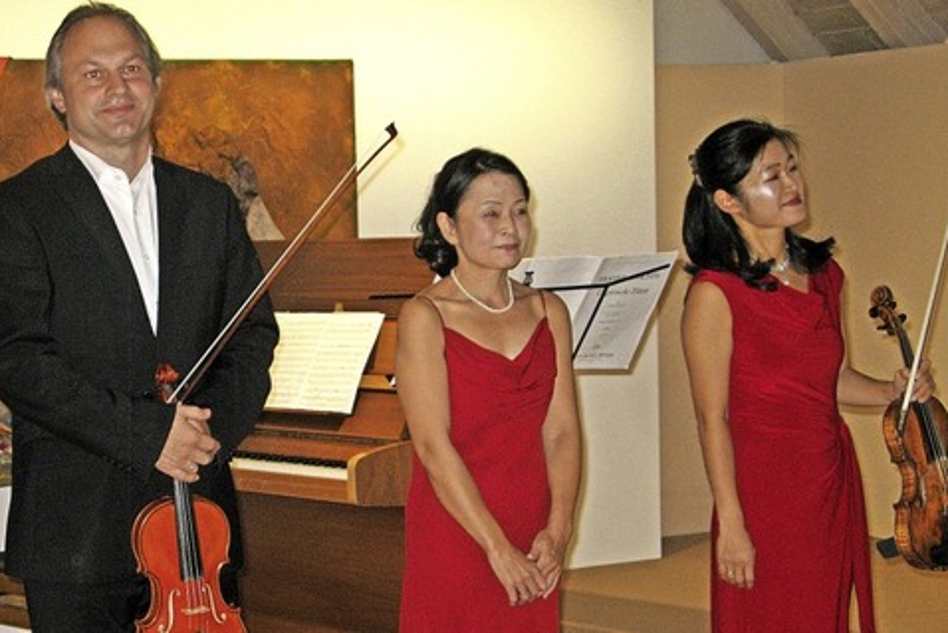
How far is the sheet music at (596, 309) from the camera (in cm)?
434.4
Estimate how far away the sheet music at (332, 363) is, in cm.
491.4
